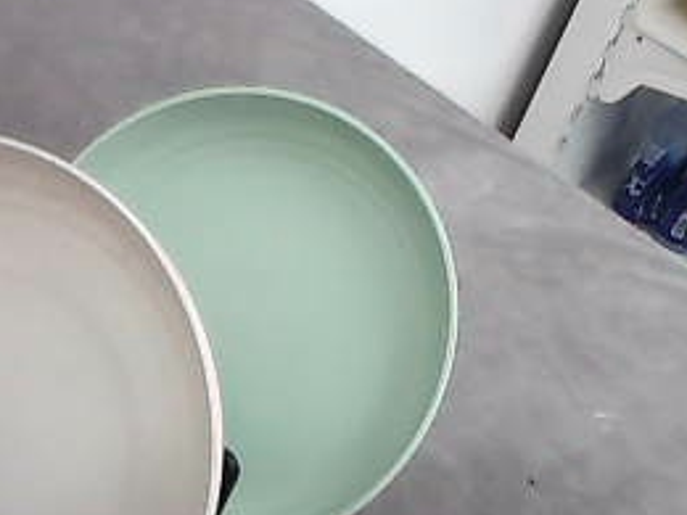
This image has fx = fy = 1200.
is pixel 191,246 nearer to camera compared to pixel 513,117
(A) Yes
(B) No
(A) Yes

the camera and pixel 67,6 less than 40 cm apart?
(A) Yes
(B) No
(B) No

Tell which is farther away: pixel 128,59 or pixel 223,262.
(A) pixel 128,59
(B) pixel 223,262
(A) pixel 128,59

Is pixel 40,11 less than 70 cm away from where the picture was taken?
(A) Yes
(B) No
(B) No

How far does the camera sit from pixel 556,17?
(A) 175.4 cm
(B) 81.3 cm
(A) 175.4 cm

